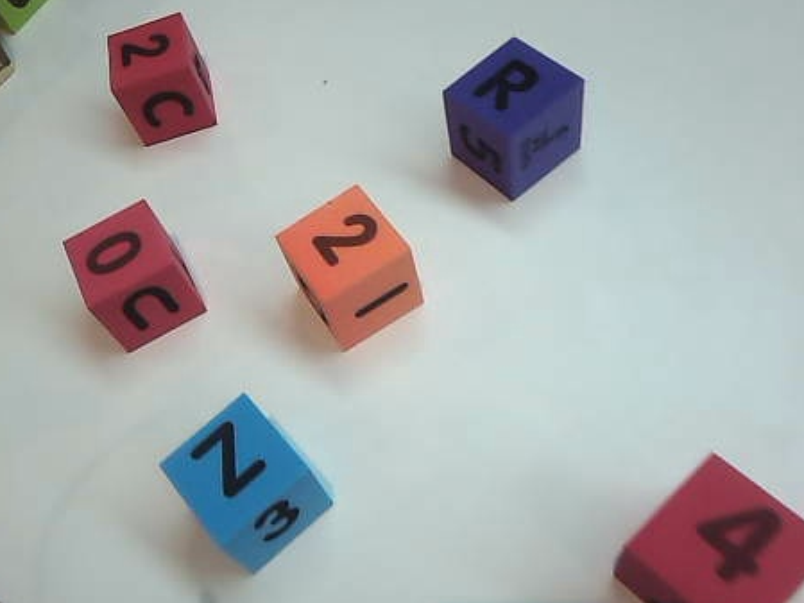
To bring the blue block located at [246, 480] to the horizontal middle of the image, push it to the right.
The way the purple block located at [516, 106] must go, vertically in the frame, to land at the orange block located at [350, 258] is down.
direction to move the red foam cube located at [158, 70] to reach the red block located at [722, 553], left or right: right
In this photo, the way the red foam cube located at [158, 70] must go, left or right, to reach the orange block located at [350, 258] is right.
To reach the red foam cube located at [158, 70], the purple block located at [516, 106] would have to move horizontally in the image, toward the left.
